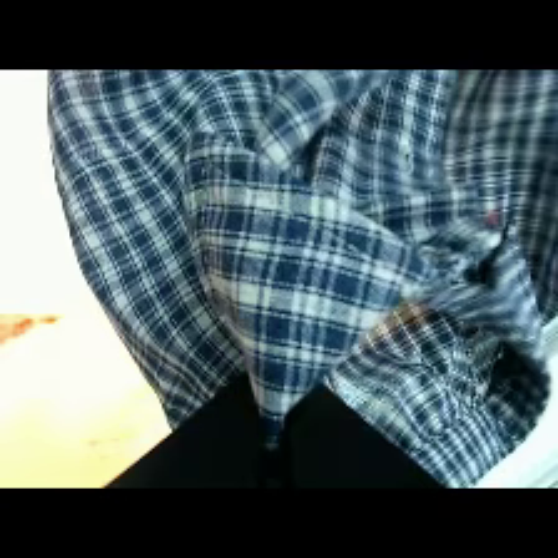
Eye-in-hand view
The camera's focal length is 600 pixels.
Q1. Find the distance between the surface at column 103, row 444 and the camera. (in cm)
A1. Roughly 29.2cm.

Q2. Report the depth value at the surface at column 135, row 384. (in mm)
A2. Roughly 292mm.

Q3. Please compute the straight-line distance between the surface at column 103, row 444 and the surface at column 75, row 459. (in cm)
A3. Roughly 1.4cm.

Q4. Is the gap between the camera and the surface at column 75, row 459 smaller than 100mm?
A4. Nope.

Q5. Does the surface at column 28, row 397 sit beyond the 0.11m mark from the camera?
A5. Yep.

